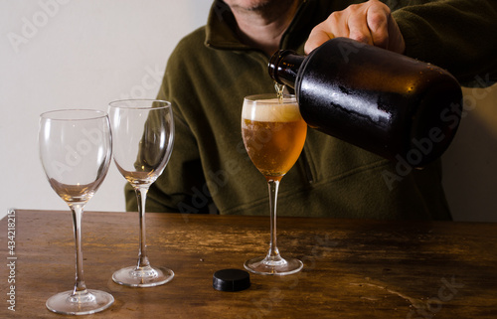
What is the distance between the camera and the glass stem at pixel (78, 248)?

87.7 centimeters

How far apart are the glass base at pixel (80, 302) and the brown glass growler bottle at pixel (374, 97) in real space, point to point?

36.5 centimeters

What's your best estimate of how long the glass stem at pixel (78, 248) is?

9.3 centimeters

